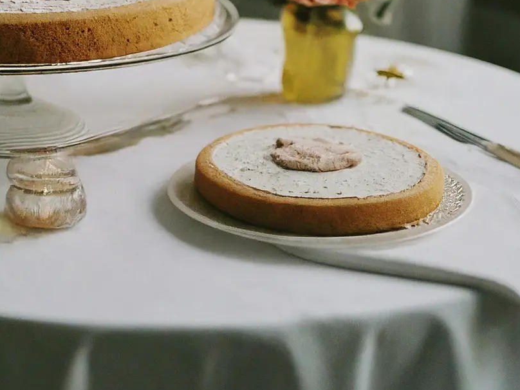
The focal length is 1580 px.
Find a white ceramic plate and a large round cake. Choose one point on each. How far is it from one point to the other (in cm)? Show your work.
White ceramic plate: at (313, 242), depth ≈ 96.2 cm
Large round cake: at (0, 2), depth ≈ 108.4 cm
Difference across the image ≈ 25.1 cm
Depth difference = 108.4 - 96.2 = 12.2 cm
Straight-line distance = sqrt(difference across the image^2 + depth difference^2) = sqrt(25.1^2 + 12.2^2) = 27.9 cm
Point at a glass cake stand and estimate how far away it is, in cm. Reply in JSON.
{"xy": [8, 94], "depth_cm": 120.9}
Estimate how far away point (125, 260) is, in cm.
96.0
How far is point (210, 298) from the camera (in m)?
0.92
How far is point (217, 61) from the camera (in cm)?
138.1
